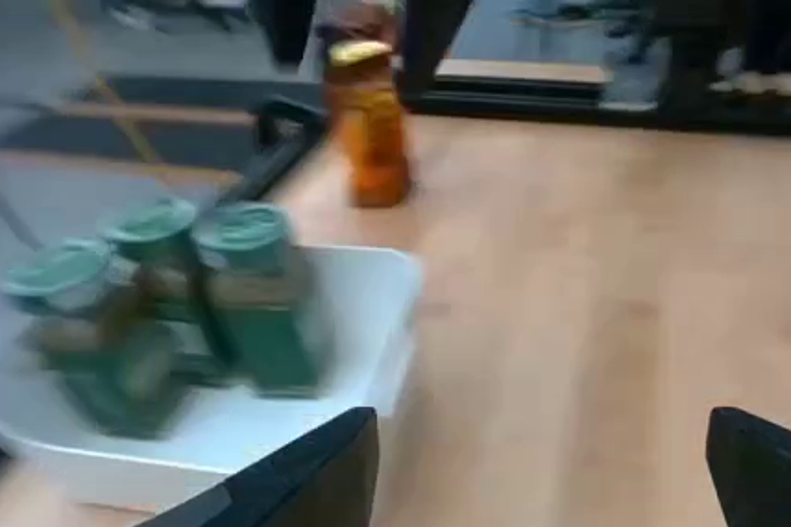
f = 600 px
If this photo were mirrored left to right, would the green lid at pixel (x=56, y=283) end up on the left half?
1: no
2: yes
1
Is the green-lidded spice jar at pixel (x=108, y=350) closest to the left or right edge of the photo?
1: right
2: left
2
